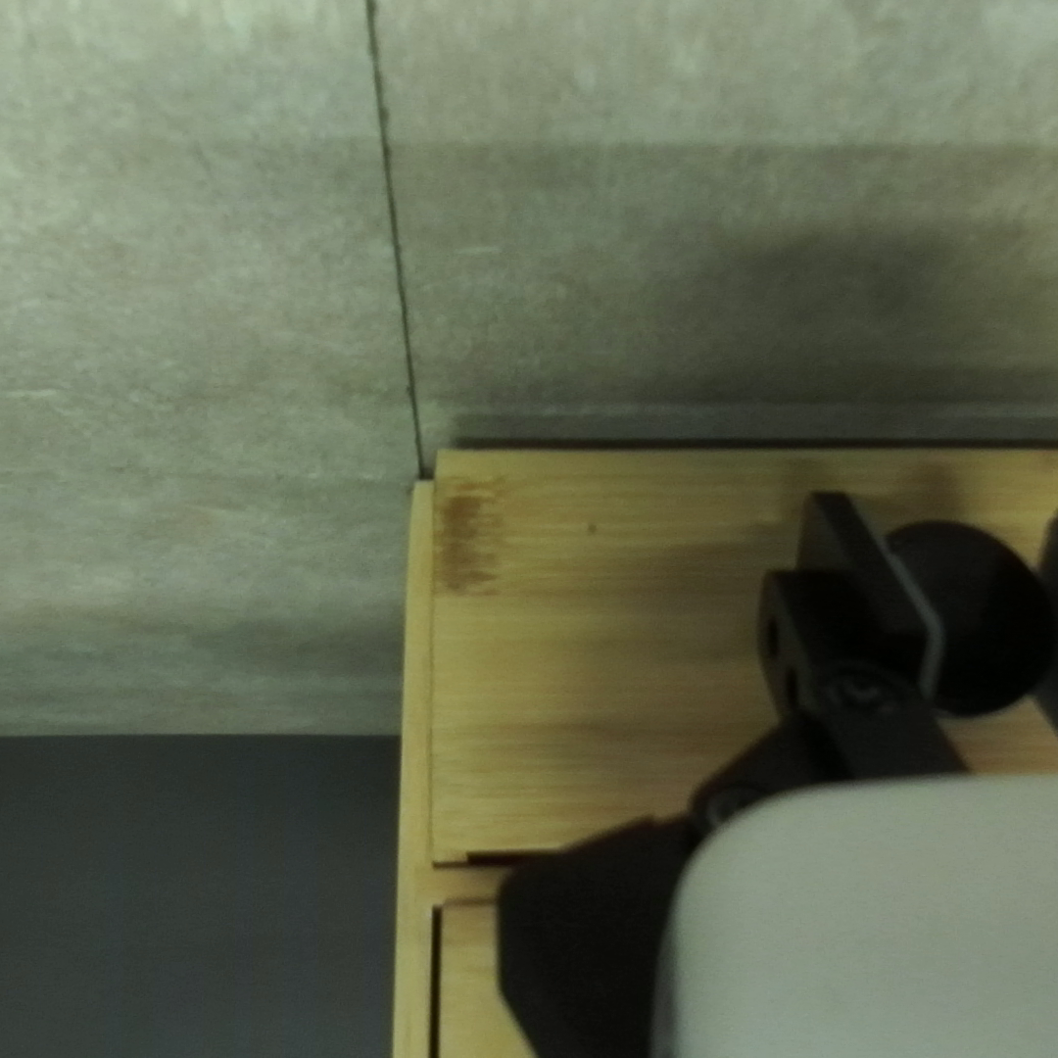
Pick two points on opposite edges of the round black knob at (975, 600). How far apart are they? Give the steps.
Actual size ≈ 2.9 cm
Edge pixels: (953, 522), (1006, 706)
Size in the image = sqrt((1006 - 953)^2 + (706 - 522)^2) = 191 px
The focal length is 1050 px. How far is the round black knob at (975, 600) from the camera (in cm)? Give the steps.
Depth = focal length * actual size / size in the image = 1050 * 2.9 / 191 = 15.9 cm
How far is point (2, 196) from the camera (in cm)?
13.9
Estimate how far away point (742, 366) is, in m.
0.182
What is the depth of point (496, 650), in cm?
17.5
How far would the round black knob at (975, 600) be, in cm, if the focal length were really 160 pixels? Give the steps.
Depth = focal length * actual size / size in the image = 160 * 2.9 / 191 = 2.4 cm
